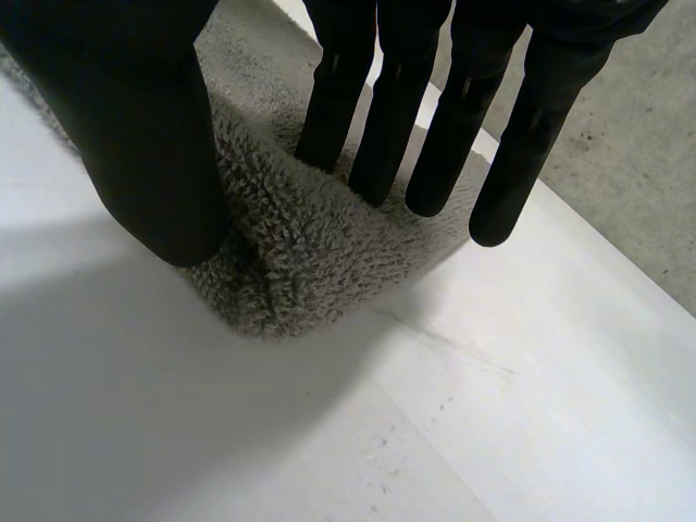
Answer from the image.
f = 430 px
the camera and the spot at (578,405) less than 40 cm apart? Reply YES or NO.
YES

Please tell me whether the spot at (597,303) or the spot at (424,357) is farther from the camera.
the spot at (597,303)

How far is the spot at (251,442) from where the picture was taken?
about 10.6 cm

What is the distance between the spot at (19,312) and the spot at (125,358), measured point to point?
about 2.5 cm

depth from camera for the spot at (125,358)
about 10.3 cm

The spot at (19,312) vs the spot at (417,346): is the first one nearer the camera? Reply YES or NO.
YES

